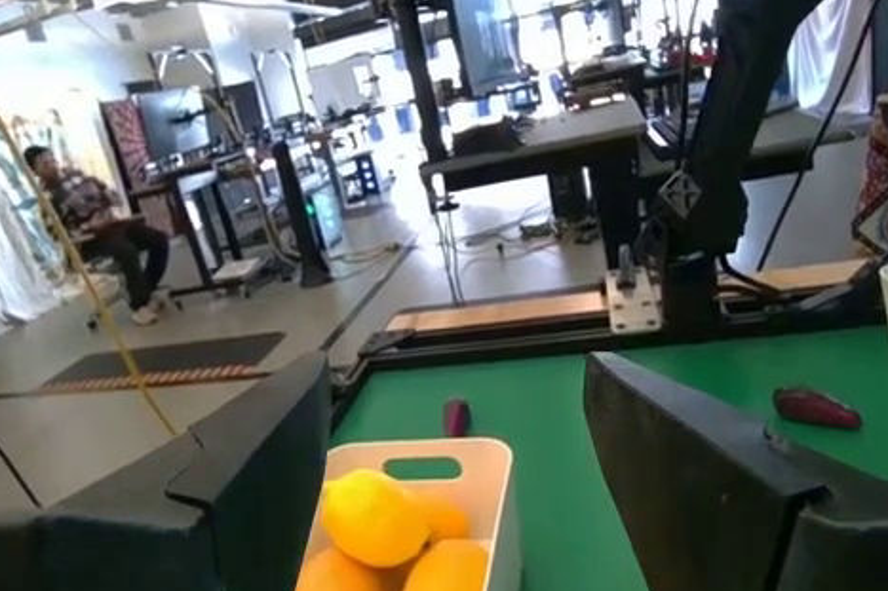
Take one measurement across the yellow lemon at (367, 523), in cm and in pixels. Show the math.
True span ≈ 4.7 cm
Opposite edges: (348, 553), (396, 482)
Span in the image = √((396 - 348)² + (553 - 482)²) = 86 px
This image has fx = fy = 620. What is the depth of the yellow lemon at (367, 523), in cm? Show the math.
Depth = focal length × true span / span in the image = 620 × 4.7 / 86 = 33.9 cm
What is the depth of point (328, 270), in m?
4.02
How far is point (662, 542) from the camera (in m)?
0.09
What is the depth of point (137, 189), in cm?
373.8
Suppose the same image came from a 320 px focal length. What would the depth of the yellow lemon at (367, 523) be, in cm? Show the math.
Depth = focal length × true span / span in the image = 320 × 4.7 / 86 = 17.5 cm
